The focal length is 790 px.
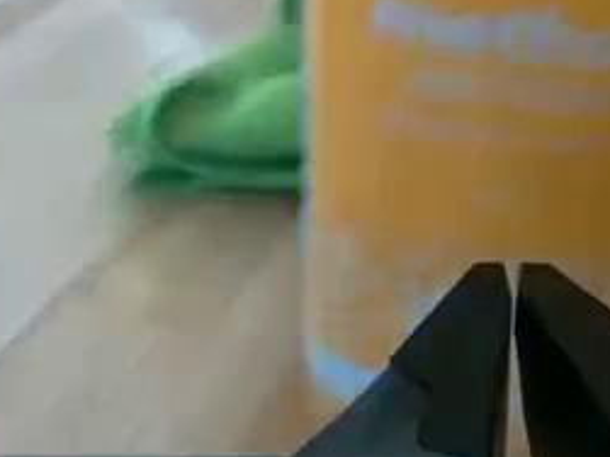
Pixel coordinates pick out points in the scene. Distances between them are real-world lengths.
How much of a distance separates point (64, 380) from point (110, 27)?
201 mm

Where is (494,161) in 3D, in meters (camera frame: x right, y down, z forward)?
(0.033, -0.012, 0.134)

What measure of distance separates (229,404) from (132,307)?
0.151ft

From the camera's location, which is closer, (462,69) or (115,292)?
(462,69)

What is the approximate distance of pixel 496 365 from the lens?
0.074m

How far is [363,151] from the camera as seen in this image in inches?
5.62

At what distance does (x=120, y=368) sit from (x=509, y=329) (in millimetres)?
155

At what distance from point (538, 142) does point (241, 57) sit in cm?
16.9

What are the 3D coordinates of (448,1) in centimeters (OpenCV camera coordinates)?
(2.3, -3.6, 12.1)

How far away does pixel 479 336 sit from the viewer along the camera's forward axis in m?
0.080

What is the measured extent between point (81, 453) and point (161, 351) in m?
0.034

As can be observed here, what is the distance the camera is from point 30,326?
0.766 ft

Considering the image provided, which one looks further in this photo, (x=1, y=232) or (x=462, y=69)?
(x=1, y=232)

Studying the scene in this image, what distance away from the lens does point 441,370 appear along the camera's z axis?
0.072 meters

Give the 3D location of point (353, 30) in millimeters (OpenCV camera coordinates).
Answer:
(8, -34, 132)

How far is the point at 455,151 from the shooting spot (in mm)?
135

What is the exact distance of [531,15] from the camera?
0.119 metres

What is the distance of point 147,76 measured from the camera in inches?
13.30

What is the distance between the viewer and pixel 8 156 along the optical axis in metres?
0.294

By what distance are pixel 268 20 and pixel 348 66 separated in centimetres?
25.3
